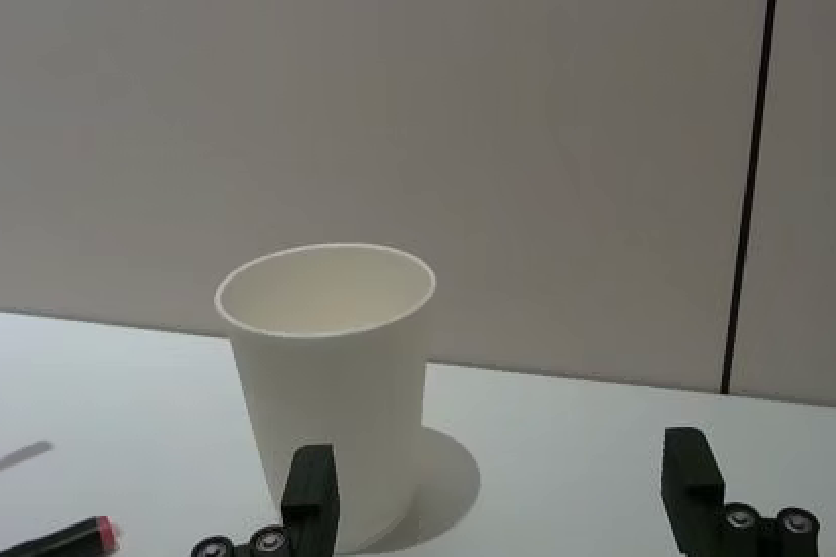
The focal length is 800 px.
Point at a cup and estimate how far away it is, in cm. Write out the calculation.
Location: (352, 344)
Edge pixels: (245, 398), (422, 398)
Size in pixels = 422 - 245 = 177 px
Actual size ~ 7.1 cm
Depth = focal length * actual size / size in pixels = 800 * 7.1 / 177 = 32.1 cm
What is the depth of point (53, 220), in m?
0.507
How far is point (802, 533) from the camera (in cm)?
13.4
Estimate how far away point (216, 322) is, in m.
0.508
